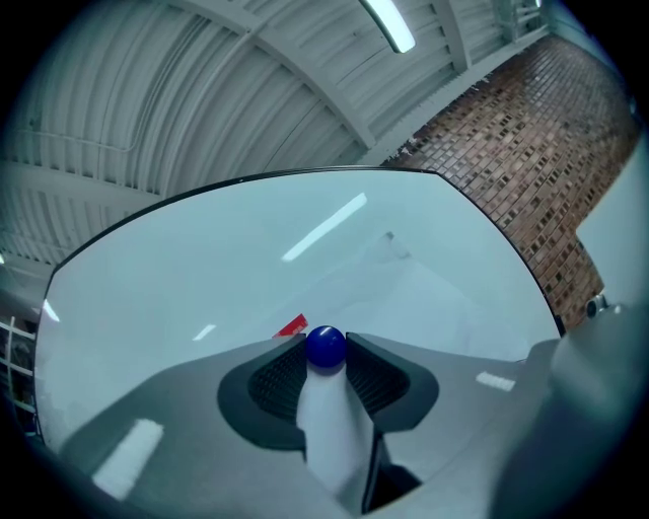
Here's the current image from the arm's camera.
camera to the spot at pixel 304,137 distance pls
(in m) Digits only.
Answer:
1.122
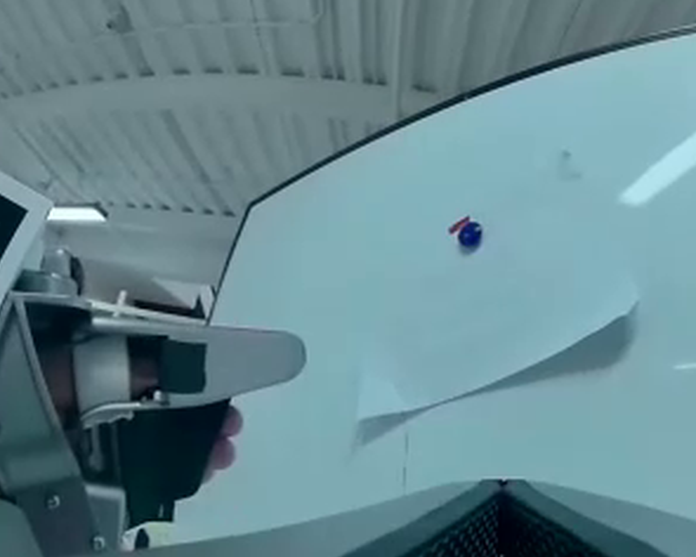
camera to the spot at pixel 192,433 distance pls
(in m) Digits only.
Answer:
0.151
